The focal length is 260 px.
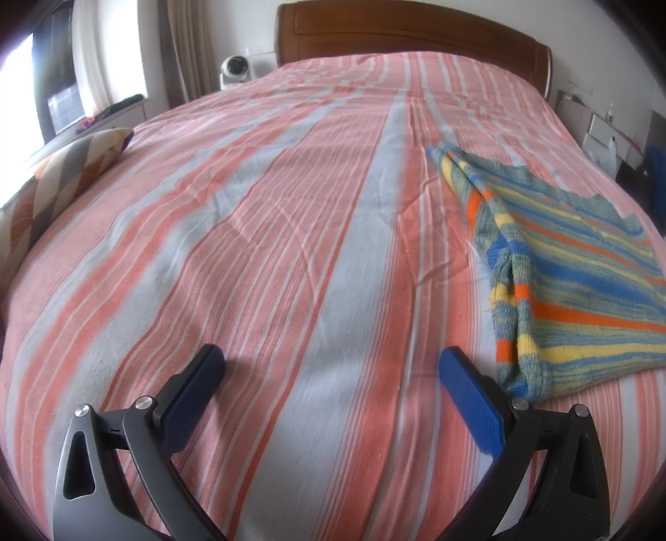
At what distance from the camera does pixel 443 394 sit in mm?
81

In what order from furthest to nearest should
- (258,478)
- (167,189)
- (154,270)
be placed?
(167,189) > (154,270) > (258,478)

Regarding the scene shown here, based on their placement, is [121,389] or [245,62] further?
[245,62]

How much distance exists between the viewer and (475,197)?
0.503 ft

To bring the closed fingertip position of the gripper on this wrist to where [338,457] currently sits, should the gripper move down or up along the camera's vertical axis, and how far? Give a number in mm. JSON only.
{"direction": "down", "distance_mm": 24}

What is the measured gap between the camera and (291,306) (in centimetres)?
10.9

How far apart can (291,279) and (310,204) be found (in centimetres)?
6.2

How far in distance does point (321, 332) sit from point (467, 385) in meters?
0.059

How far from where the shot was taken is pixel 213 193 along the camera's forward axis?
17.5cm

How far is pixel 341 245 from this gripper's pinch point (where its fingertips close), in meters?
0.051

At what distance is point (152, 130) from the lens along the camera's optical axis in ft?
1.244

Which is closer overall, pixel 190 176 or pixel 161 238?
pixel 161 238

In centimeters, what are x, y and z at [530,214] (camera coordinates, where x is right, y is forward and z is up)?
(17.3, 16.7, 5.2)

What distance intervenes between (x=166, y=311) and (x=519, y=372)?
0.528ft

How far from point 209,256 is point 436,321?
11.9 cm

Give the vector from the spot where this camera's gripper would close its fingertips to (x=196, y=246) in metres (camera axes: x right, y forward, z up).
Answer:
(-0.077, 0.005, 0.052)

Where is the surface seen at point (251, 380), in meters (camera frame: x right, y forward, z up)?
(-0.029, 0.087, -0.039)

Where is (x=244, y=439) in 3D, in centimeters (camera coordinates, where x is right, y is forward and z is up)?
(-2.9, 7.2, -5.6)

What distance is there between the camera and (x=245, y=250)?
132 millimetres

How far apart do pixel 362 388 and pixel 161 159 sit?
0.322 m

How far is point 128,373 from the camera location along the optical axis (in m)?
0.083

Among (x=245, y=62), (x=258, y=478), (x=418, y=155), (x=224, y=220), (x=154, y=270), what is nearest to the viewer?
(x=258, y=478)

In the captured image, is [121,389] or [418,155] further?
[418,155]

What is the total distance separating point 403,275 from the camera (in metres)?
0.120

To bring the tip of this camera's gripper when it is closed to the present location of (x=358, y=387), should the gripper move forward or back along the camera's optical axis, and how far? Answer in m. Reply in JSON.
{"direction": "back", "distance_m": 0.045}

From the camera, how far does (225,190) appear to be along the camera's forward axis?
0.576ft

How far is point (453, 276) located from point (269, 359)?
9.5 cm
